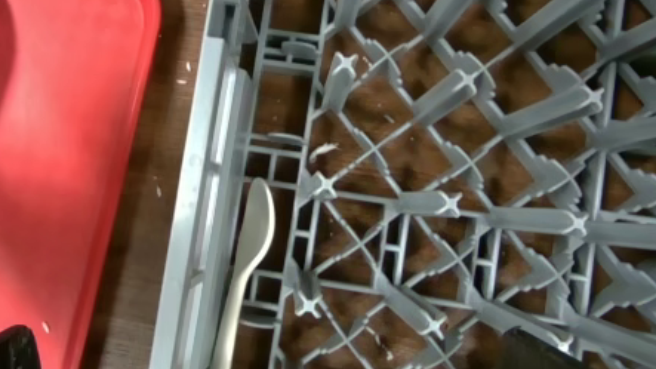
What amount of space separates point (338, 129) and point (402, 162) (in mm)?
43

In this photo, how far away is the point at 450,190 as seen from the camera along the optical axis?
0.962 ft

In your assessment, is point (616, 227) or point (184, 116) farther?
point (184, 116)

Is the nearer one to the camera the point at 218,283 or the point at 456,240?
the point at 218,283

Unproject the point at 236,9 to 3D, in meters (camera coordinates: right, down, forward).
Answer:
(-0.043, -0.082, 0.221)

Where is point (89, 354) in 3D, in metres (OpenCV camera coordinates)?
(-0.149, 0.107, 0.285)

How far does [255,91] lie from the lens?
0.935ft

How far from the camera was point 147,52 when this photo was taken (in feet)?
0.937

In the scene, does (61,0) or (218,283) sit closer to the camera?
(218,283)

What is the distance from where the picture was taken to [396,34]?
0.996 feet

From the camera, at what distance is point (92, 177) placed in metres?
0.288

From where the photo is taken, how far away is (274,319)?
27.8 cm

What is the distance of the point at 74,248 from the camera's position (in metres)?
0.285

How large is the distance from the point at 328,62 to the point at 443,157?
0.296ft

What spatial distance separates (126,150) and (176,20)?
3.56 inches

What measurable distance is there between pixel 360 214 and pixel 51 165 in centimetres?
19.7

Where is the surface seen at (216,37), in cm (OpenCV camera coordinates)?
(-4.8, -6.3, 20.1)

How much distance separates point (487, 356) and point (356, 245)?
0.110 meters

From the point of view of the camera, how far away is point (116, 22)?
0.963ft

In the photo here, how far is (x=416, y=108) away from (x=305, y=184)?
76 millimetres

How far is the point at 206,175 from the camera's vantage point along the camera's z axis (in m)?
0.204
